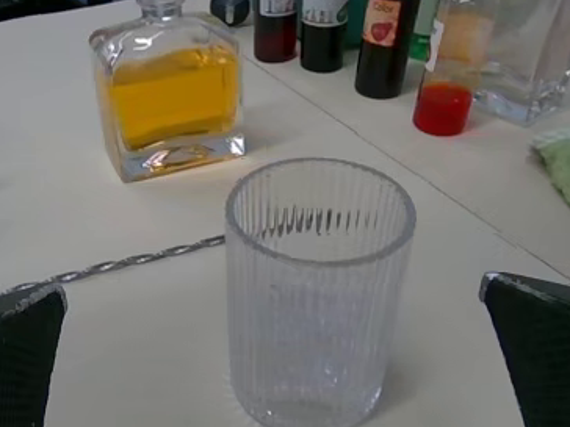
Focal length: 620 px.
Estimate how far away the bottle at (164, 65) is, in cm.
39.2
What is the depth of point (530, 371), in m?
0.091
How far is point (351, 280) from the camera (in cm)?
19.9
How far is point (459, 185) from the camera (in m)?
0.400
